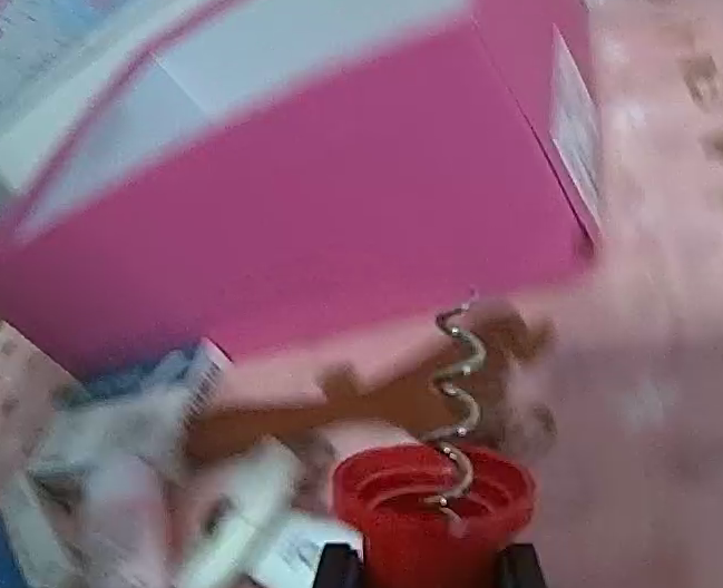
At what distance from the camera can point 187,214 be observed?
0.246 meters

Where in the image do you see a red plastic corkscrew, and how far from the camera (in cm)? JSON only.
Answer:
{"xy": [433, 575], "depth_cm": 10.2}

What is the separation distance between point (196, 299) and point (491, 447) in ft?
0.475

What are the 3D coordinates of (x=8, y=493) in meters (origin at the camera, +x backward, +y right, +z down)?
(-0.305, -0.182, 0.094)

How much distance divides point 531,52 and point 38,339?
0.279 m

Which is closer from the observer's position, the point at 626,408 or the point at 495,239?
the point at 626,408

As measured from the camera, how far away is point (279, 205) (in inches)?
9.22

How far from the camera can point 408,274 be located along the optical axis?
0.808 ft

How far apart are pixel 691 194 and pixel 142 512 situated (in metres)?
0.227

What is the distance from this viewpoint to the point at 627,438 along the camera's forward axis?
0.172m

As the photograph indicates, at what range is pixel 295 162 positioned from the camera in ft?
0.717

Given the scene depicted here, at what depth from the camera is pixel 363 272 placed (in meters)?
0.250

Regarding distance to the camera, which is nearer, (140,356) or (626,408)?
(626,408)

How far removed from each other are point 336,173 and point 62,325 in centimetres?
18.4

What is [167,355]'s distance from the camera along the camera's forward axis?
31.7 centimetres

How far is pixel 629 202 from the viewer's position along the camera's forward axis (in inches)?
9.38

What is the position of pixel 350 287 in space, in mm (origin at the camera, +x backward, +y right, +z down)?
(-258, -4, -2)

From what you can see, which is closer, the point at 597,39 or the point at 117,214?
the point at 117,214
